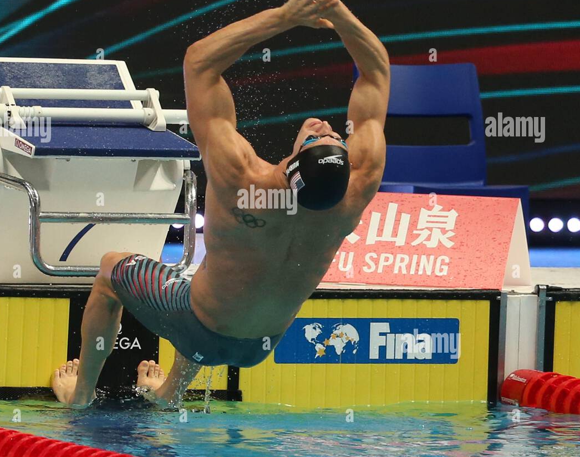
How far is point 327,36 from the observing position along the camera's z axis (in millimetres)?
8925

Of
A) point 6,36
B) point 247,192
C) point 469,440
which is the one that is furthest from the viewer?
point 6,36

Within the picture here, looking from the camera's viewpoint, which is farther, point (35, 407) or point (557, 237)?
point (557, 237)

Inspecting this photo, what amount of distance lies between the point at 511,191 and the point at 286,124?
2376mm

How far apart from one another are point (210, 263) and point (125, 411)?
41.8 inches

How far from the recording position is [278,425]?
16.7 ft

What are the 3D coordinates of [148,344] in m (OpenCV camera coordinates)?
(-0.62, 0.51, 5.47)

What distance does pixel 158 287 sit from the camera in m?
4.64

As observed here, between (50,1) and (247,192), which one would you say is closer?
(247,192)

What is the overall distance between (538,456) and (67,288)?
2070mm

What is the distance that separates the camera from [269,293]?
440cm

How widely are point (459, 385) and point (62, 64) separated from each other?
93.0 inches

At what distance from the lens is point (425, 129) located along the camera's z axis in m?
8.99

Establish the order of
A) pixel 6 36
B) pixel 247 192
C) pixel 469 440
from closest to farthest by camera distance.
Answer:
pixel 247 192 < pixel 469 440 < pixel 6 36

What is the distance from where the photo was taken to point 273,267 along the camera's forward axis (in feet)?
14.3

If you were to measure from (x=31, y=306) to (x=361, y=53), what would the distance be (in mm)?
1899

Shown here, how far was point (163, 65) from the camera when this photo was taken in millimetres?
8717

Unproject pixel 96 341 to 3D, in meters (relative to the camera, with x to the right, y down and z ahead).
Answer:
(-0.75, 0.44, 4.87)

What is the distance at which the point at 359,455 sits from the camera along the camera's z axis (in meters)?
4.54

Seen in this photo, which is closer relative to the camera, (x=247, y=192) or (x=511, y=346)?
(x=247, y=192)

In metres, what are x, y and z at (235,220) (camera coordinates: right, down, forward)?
(-0.18, -0.03, 4.23)

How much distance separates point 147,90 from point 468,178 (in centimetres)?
264

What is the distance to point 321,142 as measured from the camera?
4.03 m
